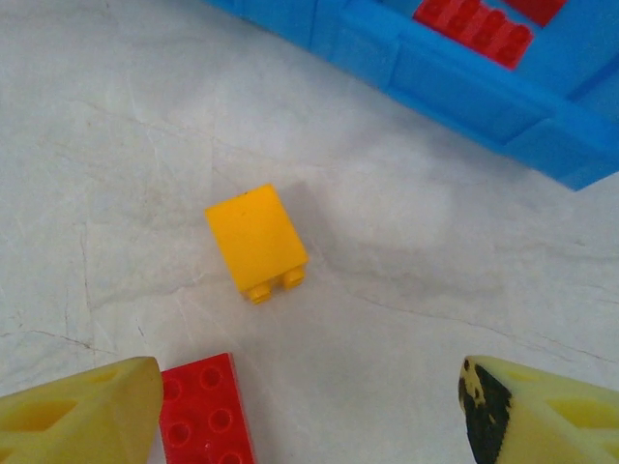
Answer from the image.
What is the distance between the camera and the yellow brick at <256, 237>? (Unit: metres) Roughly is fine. 0.16 metres
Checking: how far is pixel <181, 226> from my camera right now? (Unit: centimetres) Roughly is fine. 19 centimetres
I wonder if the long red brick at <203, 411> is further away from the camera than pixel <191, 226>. no
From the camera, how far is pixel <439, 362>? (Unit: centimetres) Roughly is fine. 18 centimetres
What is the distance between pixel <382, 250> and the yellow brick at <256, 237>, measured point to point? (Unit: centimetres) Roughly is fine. 7 centimetres
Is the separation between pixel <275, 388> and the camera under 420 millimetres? yes
